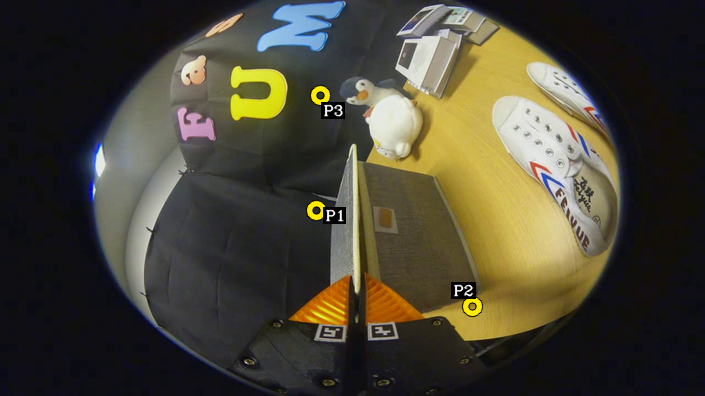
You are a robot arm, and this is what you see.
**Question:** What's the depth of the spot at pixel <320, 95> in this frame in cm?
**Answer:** 61.6 cm

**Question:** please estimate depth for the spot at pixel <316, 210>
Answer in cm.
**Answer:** 107.2 cm

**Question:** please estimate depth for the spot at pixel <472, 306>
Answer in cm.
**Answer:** 19.7 cm

